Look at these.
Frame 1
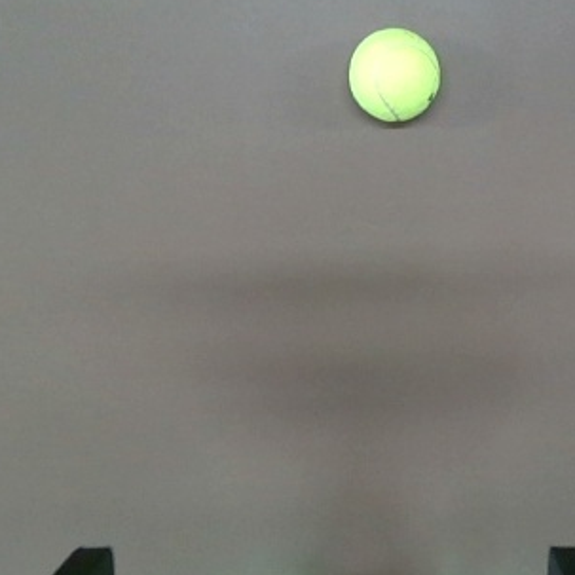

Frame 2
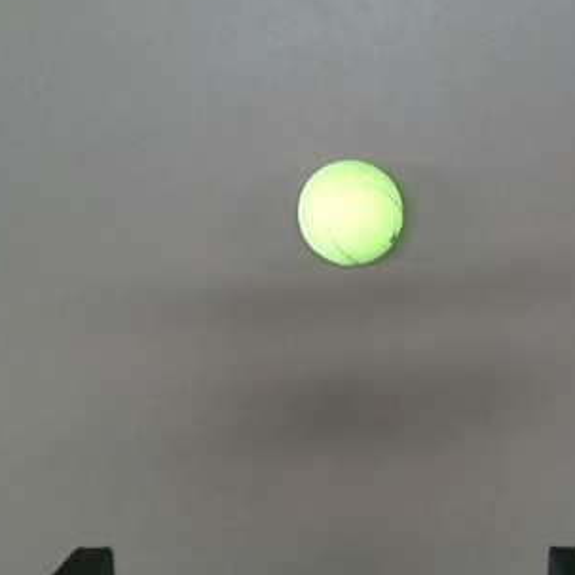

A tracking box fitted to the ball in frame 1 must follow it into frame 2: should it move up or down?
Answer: down
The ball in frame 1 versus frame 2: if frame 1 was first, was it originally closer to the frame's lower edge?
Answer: no
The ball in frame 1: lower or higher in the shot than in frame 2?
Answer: higher
